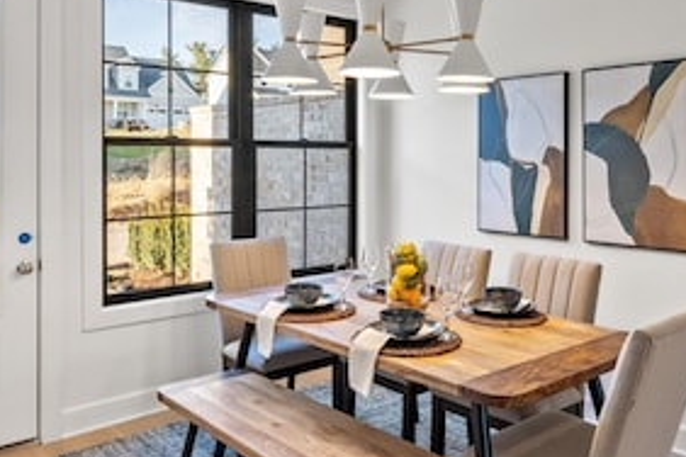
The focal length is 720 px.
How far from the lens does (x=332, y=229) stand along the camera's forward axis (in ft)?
15.6

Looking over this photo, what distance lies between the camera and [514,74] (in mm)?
3902

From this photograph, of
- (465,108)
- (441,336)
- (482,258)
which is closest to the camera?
(441,336)

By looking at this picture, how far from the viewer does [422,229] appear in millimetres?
4575

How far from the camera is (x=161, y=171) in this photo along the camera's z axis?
13.1 ft

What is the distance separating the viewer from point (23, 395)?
11.7 feet

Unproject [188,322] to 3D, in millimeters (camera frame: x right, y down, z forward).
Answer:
(-842, 503, 4096)

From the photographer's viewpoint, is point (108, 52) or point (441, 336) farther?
point (108, 52)

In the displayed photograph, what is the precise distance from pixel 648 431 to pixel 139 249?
9.08ft

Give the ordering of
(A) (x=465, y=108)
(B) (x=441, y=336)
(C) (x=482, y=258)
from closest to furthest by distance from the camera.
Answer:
(B) (x=441, y=336), (C) (x=482, y=258), (A) (x=465, y=108)

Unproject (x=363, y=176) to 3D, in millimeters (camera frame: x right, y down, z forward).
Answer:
(149, -360, 4775)

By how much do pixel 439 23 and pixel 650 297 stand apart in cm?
207

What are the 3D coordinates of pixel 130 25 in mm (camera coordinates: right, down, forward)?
(-1124, -1091, 3824)

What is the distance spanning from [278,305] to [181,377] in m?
1.46

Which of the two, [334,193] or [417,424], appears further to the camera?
[334,193]

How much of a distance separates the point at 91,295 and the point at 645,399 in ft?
9.07

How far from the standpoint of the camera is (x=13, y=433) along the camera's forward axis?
356 centimetres

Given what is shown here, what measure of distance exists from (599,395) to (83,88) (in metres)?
2.80

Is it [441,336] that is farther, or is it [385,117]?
[385,117]

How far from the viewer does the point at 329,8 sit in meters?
4.47

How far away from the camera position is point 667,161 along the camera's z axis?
10.6 ft

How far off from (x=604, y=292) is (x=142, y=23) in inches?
110

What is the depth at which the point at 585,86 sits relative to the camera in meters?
3.55
